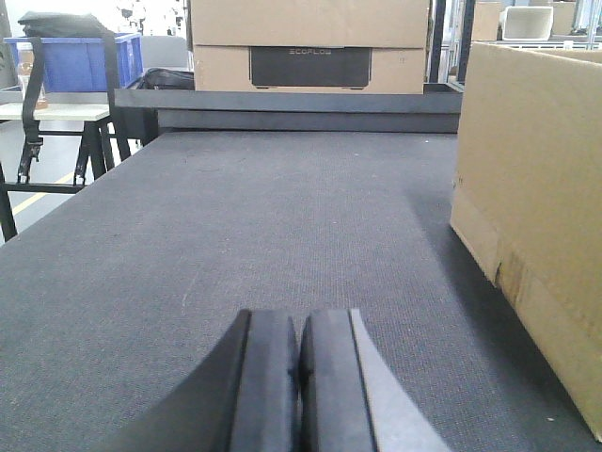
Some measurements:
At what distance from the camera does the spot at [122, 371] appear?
approx. 32.4 centimeters
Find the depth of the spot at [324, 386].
approx. 7.7 centimeters
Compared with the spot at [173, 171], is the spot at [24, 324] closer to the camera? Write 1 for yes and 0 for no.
1
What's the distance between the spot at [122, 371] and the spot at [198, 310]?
approx. 8.1 centimeters
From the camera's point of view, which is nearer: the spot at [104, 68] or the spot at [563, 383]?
the spot at [563, 383]
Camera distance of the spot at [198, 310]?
approx. 39.0 centimeters
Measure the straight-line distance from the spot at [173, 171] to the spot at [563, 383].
approx. 60.4 centimeters
